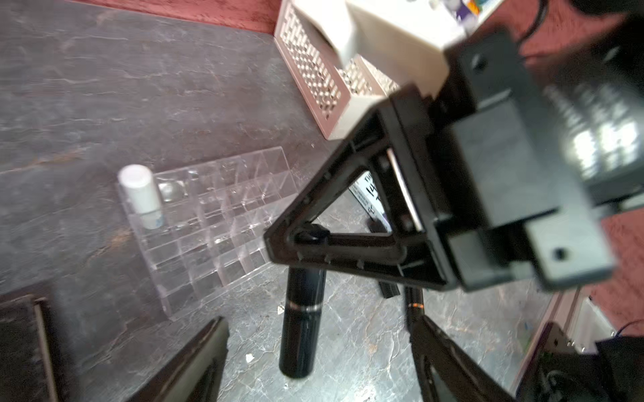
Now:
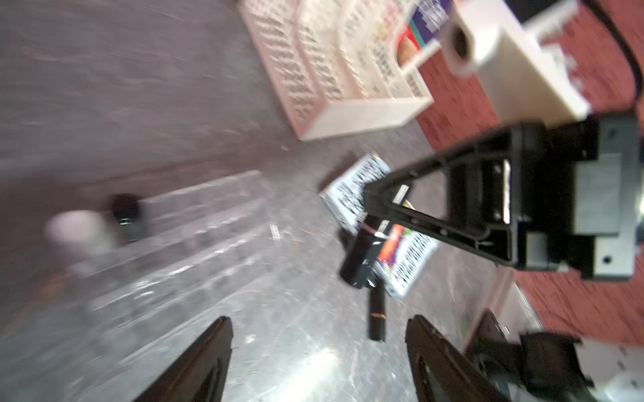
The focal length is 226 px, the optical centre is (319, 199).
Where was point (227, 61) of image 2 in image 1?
[262, 77]
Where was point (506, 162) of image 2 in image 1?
moved
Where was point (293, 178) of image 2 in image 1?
hidden
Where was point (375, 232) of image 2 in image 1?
moved
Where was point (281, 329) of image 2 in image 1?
hidden
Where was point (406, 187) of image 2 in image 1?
moved
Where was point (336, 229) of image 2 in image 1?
[365, 219]
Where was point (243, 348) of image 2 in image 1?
[274, 317]
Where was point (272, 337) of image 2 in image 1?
hidden
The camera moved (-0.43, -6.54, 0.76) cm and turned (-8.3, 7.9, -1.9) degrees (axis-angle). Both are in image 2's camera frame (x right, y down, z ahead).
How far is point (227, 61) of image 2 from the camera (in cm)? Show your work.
Same point in image 1: (262, 77)
Lens distortion: small, but non-square pixels can throw off triangulation
Depth by eye ≈ 34.8 cm
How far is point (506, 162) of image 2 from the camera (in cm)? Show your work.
Same point in image 1: it moved, so can't triangulate
Depth by eye ≈ 10.6 cm
